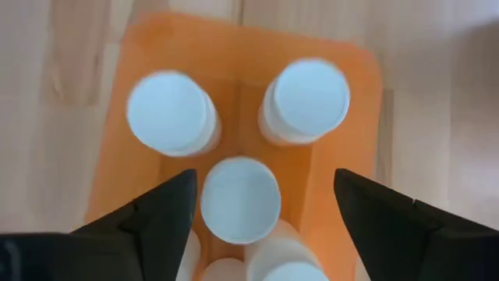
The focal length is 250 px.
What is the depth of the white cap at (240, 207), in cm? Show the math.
Physical size ~ 3.7 cm
Endpoints: (240, 157), (240, 243)
Size in the image = 243 - 157 = 86 px
Distance = focal length * physical size / size in the image = 250 * 3.7 / 86 = 10.8 cm
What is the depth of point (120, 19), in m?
0.188
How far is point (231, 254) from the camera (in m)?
0.179
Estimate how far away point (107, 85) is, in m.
0.184
